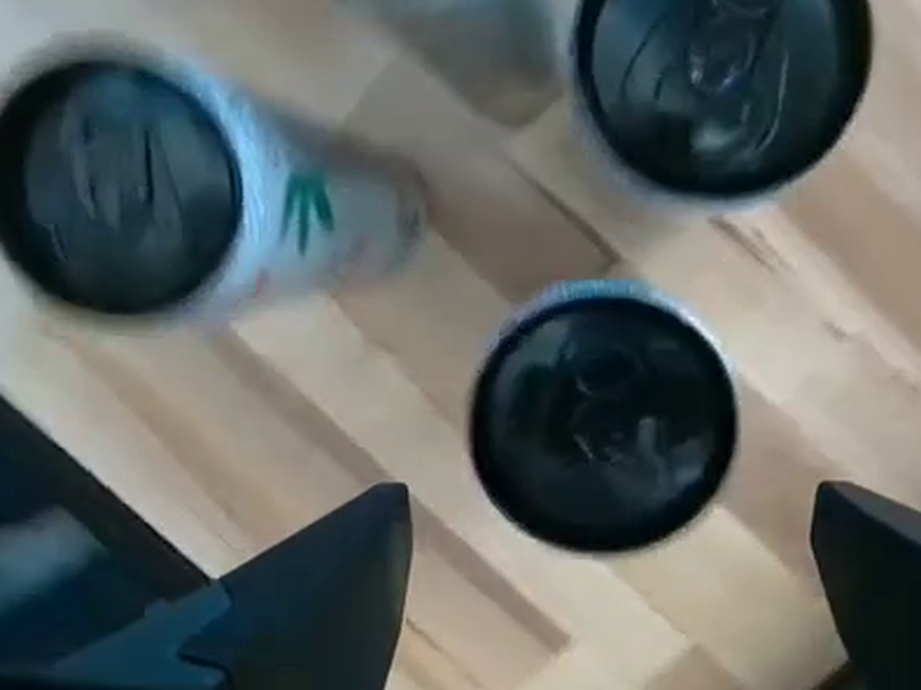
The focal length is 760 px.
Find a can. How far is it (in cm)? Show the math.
Location: (176, 208)
Opposite edges: (140, 316), (246, 93)
Size in the image = √((246 − 140)² + (316 − 93)²) = 247 px
True size ≈ 5.1 cm
Depth = focal length × true size ÷ size in the image = 760 × 5.1 ÷ 247 = 15.7 cm
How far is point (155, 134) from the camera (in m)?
0.146
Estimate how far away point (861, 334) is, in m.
0.295
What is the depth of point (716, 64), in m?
0.137
